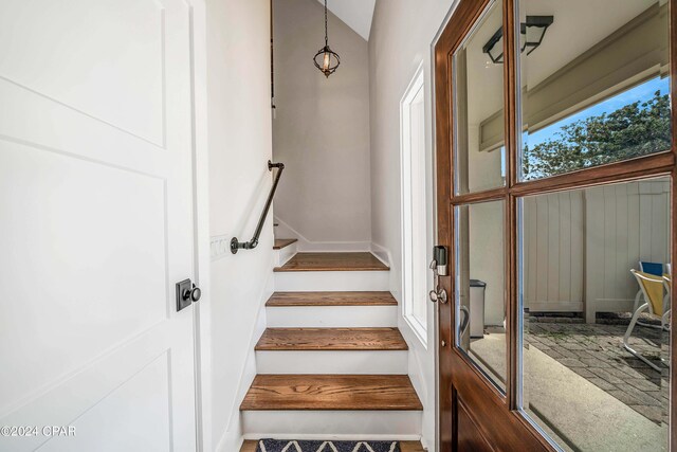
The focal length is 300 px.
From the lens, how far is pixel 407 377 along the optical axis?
1.80 metres

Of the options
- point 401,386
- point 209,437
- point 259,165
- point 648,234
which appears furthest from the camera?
point 259,165

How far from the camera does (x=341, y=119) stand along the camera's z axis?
3.74 meters

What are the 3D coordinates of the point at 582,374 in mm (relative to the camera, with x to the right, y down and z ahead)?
(473, 287, 589)

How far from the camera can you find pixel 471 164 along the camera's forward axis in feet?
3.28

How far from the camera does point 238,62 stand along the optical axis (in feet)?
5.38

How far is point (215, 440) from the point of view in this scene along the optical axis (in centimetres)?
128

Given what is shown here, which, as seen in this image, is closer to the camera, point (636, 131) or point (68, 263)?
point (636, 131)

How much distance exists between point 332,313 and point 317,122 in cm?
251

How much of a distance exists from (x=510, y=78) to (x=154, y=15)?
98 centimetres

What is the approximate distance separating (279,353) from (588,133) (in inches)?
70.0

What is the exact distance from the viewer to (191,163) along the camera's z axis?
3.42 ft

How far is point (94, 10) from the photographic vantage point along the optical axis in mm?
643

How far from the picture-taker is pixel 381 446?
1552mm

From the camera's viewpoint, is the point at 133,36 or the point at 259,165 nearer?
the point at 133,36

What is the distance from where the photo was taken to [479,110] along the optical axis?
3.09ft

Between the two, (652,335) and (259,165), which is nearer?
(652,335)

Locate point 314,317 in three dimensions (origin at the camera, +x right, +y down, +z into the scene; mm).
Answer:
(-164, 627, 2092)

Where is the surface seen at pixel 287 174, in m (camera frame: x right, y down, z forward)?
(-0.64, -0.65, 3.78)

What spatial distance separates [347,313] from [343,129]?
244cm

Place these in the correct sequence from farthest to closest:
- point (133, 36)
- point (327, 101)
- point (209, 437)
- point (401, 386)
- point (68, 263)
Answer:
point (327, 101), point (401, 386), point (209, 437), point (133, 36), point (68, 263)

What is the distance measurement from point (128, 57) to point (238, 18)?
1.14 metres

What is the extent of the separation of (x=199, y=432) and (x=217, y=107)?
4.18 ft
